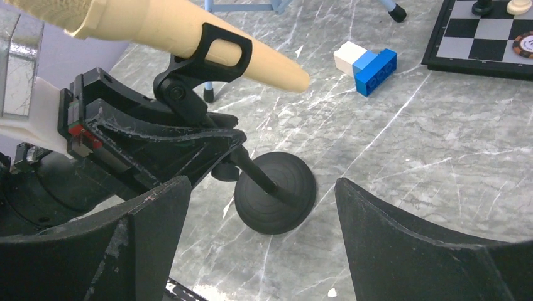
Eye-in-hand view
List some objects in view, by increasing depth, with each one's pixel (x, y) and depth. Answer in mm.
1. chessboard: [499, 43]; 341 mm
2. blue toy brick: [384, 64]; 373 mm
3. blue toy brick: [359, 65]; 389 mm
4. white toy brick: [344, 58]; 404 mm

